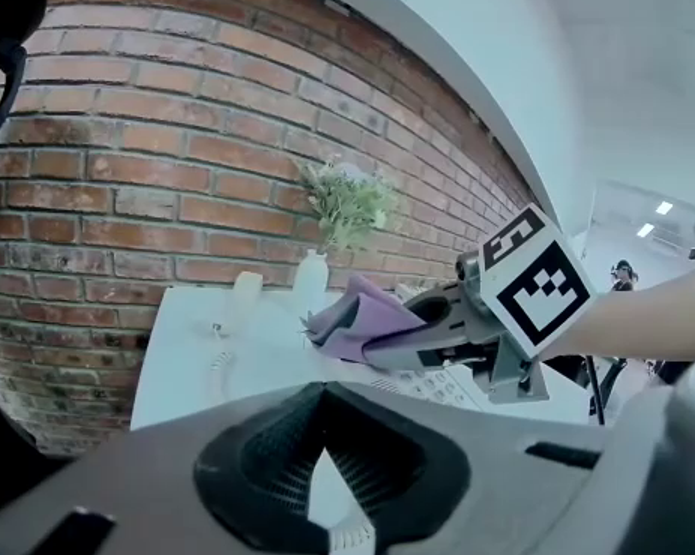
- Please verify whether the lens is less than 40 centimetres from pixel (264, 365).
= Yes.
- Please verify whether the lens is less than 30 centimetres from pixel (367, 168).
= No.
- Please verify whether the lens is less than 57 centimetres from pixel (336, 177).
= Yes.
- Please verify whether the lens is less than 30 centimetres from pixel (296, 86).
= No.
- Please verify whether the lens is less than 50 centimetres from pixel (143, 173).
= Yes.
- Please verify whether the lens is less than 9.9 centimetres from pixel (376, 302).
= No.
